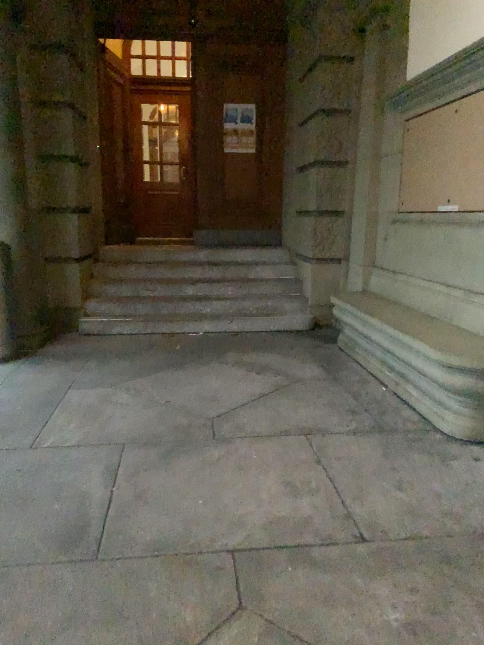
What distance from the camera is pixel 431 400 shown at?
3.20m

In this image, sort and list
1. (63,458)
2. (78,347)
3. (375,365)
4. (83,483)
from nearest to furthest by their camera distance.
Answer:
(83,483), (63,458), (375,365), (78,347)

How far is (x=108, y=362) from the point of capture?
4371 millimetres

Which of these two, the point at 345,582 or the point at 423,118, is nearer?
the point at 345,582

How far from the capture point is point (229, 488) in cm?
238

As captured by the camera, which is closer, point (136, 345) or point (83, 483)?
point (83, 483)

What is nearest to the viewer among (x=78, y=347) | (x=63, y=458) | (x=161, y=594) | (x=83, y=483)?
(x=161, y=594)

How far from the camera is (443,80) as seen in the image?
148 inches

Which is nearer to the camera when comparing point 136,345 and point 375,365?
point 375,365

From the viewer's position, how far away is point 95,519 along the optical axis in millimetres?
2148

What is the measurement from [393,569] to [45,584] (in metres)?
1.18

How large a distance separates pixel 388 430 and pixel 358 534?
1076mm

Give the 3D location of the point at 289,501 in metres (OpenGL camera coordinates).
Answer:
(0.21, -0.80, -2.28)

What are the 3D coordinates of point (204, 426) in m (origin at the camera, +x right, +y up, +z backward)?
(-0.21, -0.64, -3.10)

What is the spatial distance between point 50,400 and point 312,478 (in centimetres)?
190

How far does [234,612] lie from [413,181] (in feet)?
12.2

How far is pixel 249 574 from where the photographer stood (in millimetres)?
1821

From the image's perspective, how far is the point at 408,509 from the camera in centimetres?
224

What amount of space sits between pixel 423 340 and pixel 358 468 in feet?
3.18

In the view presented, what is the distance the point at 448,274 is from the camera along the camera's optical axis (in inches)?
145

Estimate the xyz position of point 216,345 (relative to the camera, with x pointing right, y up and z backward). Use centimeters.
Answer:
(-22, -28, -493)

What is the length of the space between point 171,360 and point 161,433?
1.49 m

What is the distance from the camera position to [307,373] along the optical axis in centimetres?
412
